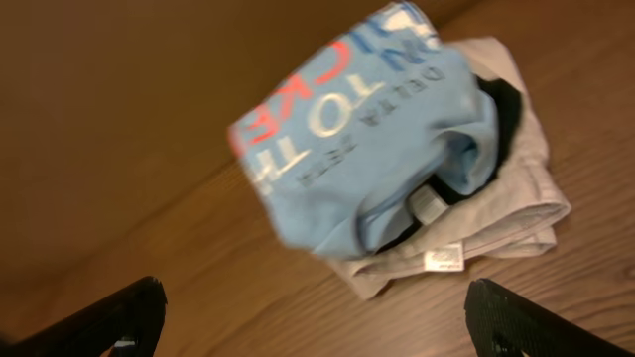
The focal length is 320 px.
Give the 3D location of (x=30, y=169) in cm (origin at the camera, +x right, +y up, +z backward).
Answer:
(-37.5, 1.1, -42.0)

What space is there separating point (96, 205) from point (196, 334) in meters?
0.271

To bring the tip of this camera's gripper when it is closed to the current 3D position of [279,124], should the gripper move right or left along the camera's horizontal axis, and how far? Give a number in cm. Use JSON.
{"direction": "left", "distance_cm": 3.3}

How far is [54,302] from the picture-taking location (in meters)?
0.635

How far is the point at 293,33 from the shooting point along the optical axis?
406 mm

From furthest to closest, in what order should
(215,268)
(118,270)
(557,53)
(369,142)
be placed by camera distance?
1. (118,270)
2. (215,268)
3. (557,53)
4. (369,142)

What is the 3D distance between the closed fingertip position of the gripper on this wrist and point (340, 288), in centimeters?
31.9

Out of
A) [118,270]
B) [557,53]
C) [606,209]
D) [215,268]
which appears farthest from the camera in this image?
[118,270]

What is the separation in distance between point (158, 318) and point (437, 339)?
319 millimetres

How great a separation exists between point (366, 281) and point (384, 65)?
0.716ft

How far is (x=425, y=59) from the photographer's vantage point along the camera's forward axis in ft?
0.864

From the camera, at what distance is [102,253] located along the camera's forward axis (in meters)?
0.627

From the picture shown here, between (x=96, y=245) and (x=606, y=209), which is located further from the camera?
(x=96, y=245)

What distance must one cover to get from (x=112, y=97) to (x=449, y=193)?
39.4 centimetres

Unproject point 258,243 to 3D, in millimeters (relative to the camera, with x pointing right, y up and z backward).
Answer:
(-83, -98, -473)

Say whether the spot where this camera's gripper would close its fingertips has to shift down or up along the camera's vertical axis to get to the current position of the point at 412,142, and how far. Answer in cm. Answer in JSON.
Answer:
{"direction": "up", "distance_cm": 6.1}

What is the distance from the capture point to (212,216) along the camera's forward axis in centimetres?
53.4

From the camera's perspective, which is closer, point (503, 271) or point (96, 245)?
point (503, 271)

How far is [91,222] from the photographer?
55.7 centimetres

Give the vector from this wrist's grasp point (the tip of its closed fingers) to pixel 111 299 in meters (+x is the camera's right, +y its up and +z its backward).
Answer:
(-0.047, 0.006, 0.020)

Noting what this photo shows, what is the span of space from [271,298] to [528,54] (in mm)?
457

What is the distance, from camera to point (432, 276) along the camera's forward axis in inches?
13.98

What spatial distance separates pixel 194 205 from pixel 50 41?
0.315m

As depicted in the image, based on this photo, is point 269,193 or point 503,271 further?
point 503,271

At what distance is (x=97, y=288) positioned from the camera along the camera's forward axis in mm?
595

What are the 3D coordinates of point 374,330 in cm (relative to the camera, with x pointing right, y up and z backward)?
(6.7, -17.2, -36.0)

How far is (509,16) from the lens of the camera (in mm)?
433
